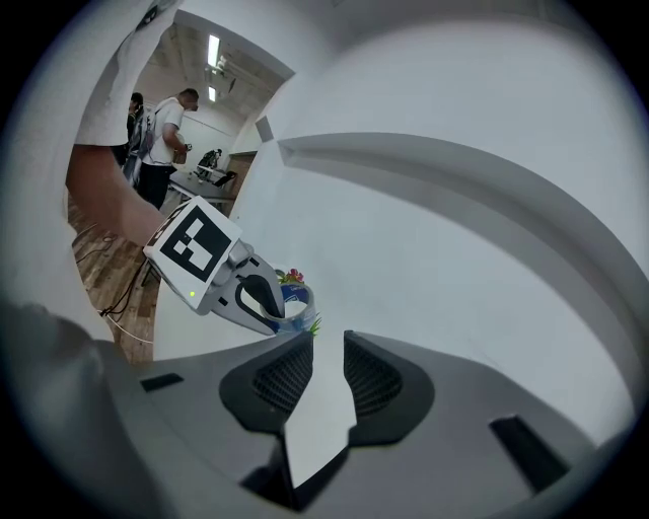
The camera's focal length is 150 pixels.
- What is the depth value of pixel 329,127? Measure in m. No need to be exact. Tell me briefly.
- Depth: 0.59 metres.
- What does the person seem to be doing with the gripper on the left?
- Holding a decorated cup
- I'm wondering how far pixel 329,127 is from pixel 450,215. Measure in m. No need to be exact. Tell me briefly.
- Somewhere around 0.64 metres.
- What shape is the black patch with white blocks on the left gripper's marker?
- It is roughly square, with a blocky pattern inside.
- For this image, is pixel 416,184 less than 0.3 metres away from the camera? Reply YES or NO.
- NO.
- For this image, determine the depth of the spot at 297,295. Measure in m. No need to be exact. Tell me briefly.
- Looks like 0.28 metres.
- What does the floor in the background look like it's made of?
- Wood or wood-look planks
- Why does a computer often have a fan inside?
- The fan moves air to keep the parts from overheating.
